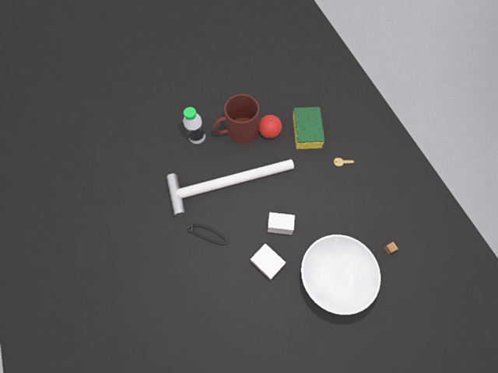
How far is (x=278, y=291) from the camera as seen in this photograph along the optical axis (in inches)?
30.40

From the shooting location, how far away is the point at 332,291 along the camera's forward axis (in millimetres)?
767

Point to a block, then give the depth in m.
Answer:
(281,223), 0.791 m

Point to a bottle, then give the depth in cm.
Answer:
(194, 126), 85.6 cm

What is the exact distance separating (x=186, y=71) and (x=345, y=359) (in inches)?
35.06

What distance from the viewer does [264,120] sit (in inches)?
35.21

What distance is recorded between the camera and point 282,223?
79.1 centimetres

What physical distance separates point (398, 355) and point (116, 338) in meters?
0.614

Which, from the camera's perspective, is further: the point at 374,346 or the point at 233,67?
the point at 233,67

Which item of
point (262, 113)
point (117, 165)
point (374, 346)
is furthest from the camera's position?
point (262, 113)

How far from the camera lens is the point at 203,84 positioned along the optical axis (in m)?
1.013

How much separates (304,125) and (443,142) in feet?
4.639

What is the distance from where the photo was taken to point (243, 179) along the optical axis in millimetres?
864

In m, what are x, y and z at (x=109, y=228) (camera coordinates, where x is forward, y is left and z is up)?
(0.839, 0.351, -0.106)

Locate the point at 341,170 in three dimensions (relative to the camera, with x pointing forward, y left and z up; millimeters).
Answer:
(891, -248, 43)

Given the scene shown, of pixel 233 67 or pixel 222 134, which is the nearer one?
pixel 222 134

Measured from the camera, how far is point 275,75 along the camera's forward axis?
3.349 ft

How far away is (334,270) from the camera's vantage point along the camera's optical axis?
785 millimetres

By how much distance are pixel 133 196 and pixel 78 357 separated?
38.2 centimetres
